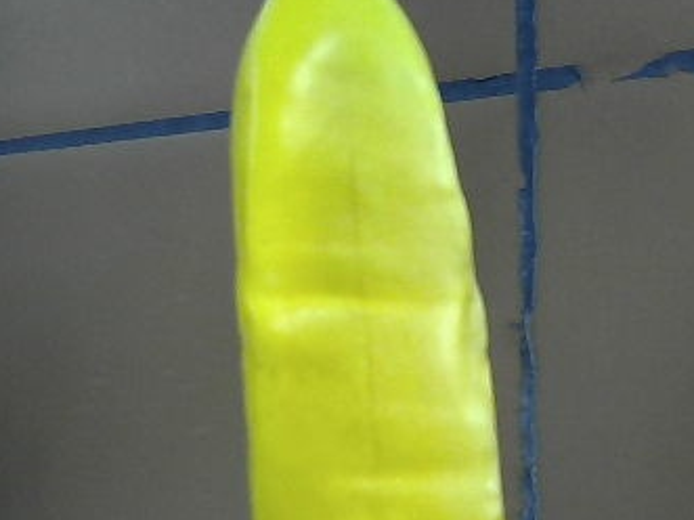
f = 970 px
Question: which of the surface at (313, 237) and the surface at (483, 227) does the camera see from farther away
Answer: In terms of distance to the camera, between the surface at (313, 237) and the surface at (483, 227) the larger belongs to the surface at (483, 227).

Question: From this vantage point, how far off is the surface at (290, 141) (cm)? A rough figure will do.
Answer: From where the picture was taken, the surface at (290, 141) is about 12 cm away.

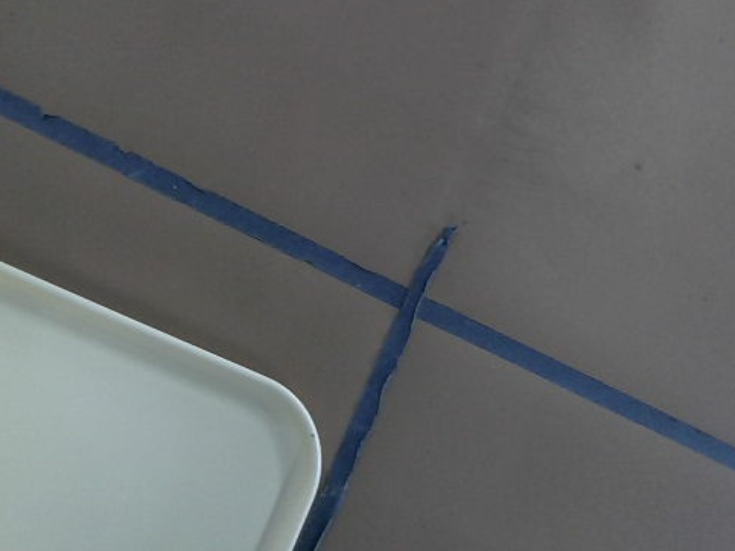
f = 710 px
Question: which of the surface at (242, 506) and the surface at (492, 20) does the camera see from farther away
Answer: In terms of distance to the camera, between the surface at (242, 506) and the surface at (492, 20) the larger belongs to the surface at (492, 20).

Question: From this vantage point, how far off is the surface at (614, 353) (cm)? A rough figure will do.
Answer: From where the picture was taken, the surface at (614, 353) is about 33 cm away.

